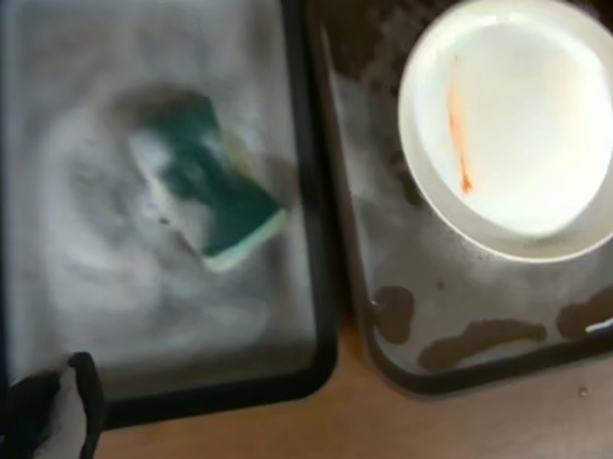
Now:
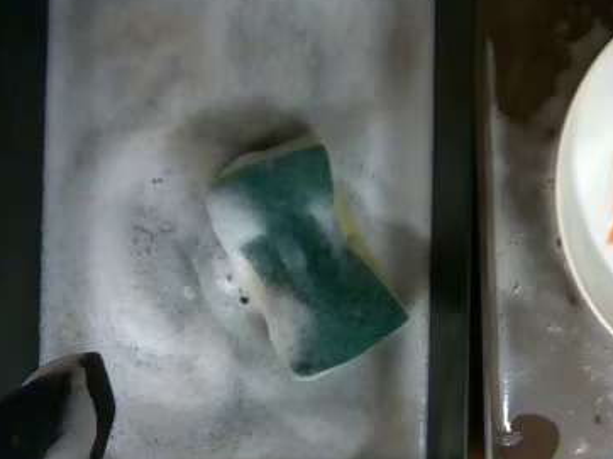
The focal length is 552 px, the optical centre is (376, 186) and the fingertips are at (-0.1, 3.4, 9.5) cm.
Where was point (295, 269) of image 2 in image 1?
[196, 181]
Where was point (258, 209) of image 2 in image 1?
[166, 140]
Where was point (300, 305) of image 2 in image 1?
[202, 207]
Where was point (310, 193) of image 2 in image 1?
[202, 128]
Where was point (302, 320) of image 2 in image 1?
[205, 217]
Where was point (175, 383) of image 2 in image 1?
[114, 290]
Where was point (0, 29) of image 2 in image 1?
out of view
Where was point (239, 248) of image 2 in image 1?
[155, 172]
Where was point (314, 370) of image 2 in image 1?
[218, 250]
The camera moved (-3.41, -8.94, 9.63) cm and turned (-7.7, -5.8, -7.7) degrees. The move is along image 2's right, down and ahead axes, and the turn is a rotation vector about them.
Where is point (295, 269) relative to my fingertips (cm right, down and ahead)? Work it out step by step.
Match in image 1: (196, 181)
Lens distortion: small
With the camera's turn undone = (196, 181) rotated by (7.7, 5.8, 7.7) degrees = (261, 87)
Parallax in y = 87 - 269 = -182 px
Pixels from centre = 87 - 186 = -99 px
Depth = (focal length × move down - pixels from centre × move ahead) / parallax = (552 × (-8.94) - (-99) × 9.63) / (-182) = (-4934.88 - (-953.37)) / (-182) = -3981.51 / (-182) = 21.9 cm
Right of the camera = (x - centre x) × depth / focal length = (295 - 376) × 21.9 / 552 = -3.2 cm
Down from the camera = (y - centre y) × depth / focal length = (269 - 186) × 21.9 / 552 = 3.3 cm
From the fingertips = (right, down, depth) - fingertips = (-3.2, 3.3, 21.9) - (-0.1, 3.4, 9.5) = (-3.1, -0.1, 12.4) cm
Between the fingers? no
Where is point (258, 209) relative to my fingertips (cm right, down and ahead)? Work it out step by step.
Match in image 1: (166, 140)
Lens distortion: small
With the camera's turn undone = (166, 140) rotated by (7.7, 5.8, 7.7) degrees = (236, 43)
Parallax in y = 43 - 209 = -166 px
Pixels from centre = 43 - 186 = -143 px
Depth = (focal length × move down - pixels from centre × move ahead) / parallax = (552 × (-8.94) - (-143) × 9.63) / (-166) = (-4934.88 - (-1377.09)) / (-166) = -3557.79 / (-166) = 21.4 cm
Right of the camera = (x - centre x) × depth / focal length = (258 - 376) × 21.4 / 552 = -4.6 cm
Down from the camera = (y - centre y) × depth / focal length = (209 - 186) × 21.4 / 552 = 0.9 cm
From the fingertips = (right, down, depth) - fingertips = (-4.6, 0.9, 21.4) - (-0.1, 3.4, 9.5) = (-4.5, -2.5, 11.9) cm
Between the fingers? no
